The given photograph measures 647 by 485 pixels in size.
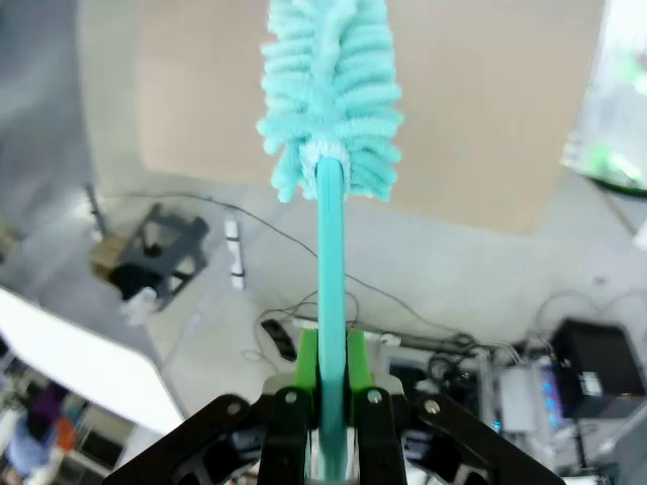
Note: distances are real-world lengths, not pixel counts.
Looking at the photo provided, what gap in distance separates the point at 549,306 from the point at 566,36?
159.5cm

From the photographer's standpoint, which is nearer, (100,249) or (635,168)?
(635,168)

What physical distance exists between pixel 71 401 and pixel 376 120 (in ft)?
16.484

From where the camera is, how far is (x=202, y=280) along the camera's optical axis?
2008 mm

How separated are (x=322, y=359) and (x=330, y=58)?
121 mm

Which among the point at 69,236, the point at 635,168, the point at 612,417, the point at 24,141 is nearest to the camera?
the point at 635,168

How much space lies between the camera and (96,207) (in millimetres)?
1859

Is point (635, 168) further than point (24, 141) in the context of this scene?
No

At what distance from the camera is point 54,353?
1161mm

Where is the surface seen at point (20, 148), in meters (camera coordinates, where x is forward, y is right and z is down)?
(1.705, -1.991, -0.652)

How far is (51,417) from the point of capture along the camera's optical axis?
2911mm

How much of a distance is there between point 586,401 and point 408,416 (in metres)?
1.715

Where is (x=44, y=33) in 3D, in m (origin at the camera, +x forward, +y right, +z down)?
(1.229, -1.460, -1.107)

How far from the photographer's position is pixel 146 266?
57.85 inches

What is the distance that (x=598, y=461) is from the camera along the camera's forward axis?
222.2 cm

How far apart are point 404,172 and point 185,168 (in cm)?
32.3

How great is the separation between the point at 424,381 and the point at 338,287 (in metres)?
1.768

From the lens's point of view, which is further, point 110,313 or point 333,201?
point 110,313

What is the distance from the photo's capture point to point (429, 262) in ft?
5.172

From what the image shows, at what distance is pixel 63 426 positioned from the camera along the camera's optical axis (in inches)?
129.37

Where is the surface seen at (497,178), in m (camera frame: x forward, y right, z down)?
(0.438, 0.220, -0.091)

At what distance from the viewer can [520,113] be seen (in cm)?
38.2

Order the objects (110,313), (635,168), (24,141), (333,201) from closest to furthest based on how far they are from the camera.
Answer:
(333,201) < (635,168) < (24,141) < (110,313)
